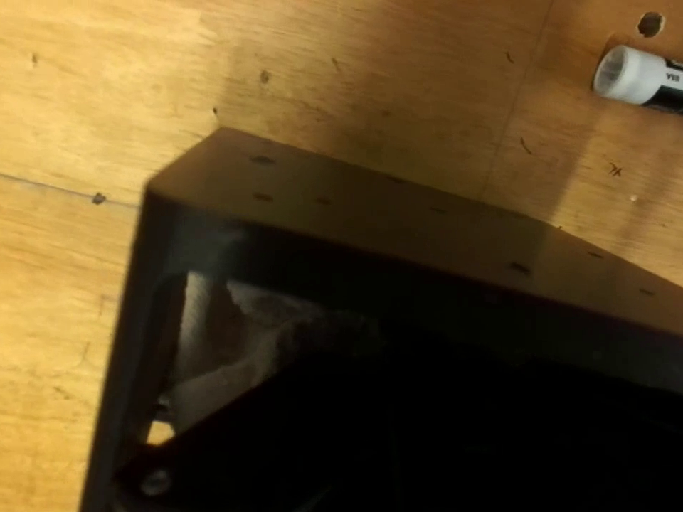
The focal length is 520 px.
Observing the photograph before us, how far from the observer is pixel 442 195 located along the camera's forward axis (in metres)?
0.201

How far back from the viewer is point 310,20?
0.191m

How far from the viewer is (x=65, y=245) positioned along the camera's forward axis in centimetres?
20.3

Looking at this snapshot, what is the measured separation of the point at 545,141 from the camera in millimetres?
215

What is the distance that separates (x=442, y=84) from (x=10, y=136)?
0.540ft

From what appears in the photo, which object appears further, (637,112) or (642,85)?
(637,112)

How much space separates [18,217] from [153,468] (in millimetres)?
159

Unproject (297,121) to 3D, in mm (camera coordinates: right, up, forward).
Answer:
(-17, 52, 201)

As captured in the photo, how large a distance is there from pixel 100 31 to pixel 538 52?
0.163 metres

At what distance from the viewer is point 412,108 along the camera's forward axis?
0.205m

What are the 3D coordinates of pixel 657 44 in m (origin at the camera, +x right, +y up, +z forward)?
(0.121, 0.081, 0.209)

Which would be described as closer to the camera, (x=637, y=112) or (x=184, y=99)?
(x=184, y=99)

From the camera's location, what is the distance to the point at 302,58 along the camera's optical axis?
194 millimetres

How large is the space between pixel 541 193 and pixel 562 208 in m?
0.012

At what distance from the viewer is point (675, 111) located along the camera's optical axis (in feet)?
0.673

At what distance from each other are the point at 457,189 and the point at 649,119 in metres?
0.081

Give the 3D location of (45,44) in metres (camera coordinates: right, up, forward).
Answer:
(-0.106, 0.076, 0.182)

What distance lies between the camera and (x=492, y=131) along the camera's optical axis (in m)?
0.211

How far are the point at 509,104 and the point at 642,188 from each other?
0.070m

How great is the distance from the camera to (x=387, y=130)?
0.206m
